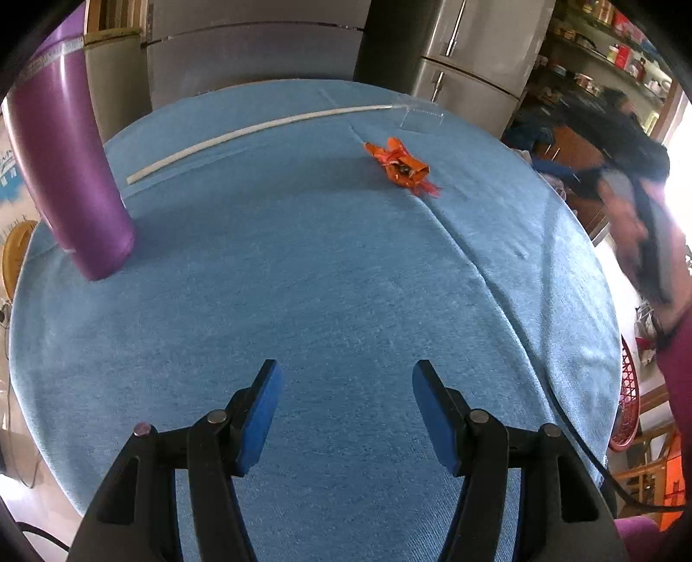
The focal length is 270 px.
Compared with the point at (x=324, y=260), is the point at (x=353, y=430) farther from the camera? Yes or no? no
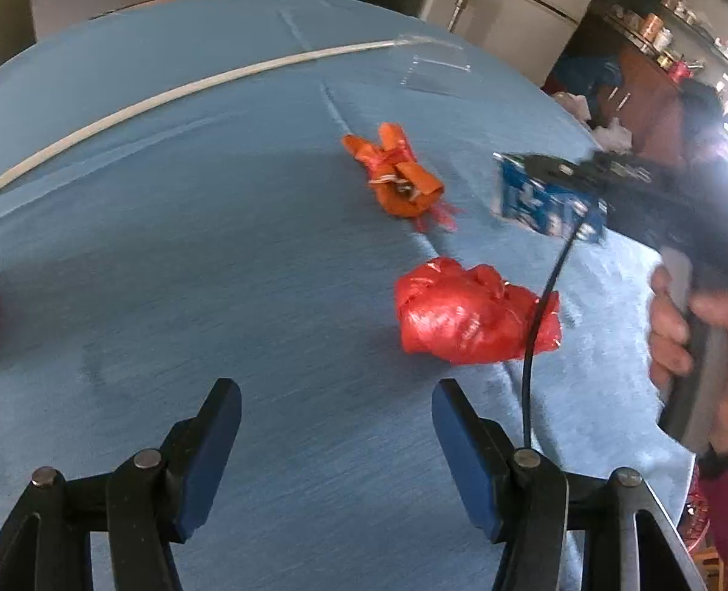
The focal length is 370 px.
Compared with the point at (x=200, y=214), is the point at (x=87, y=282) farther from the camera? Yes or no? no
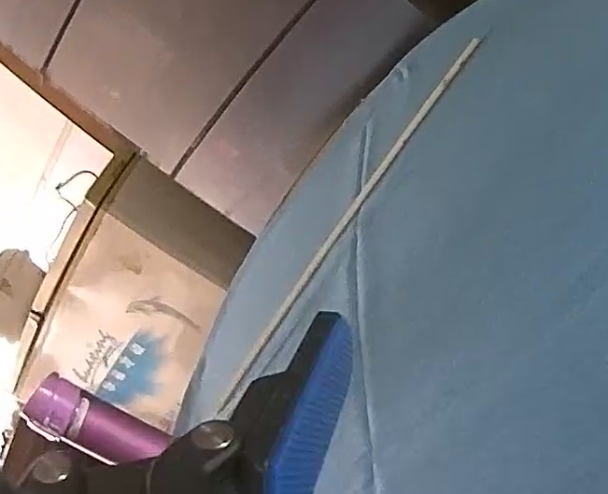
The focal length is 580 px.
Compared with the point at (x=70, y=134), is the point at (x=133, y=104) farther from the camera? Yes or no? no
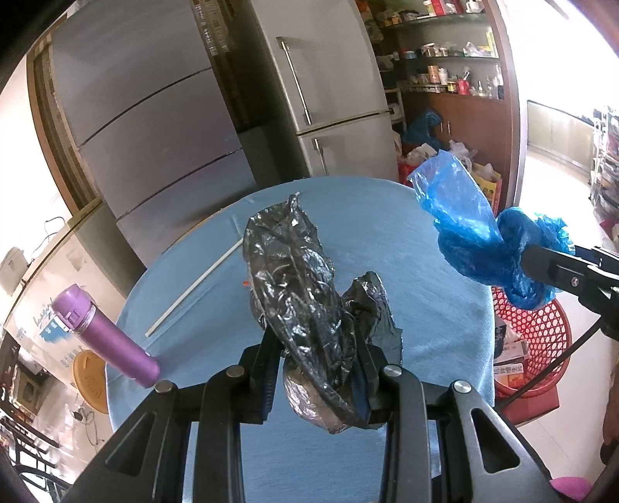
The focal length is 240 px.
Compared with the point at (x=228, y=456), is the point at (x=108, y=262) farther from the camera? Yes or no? yes
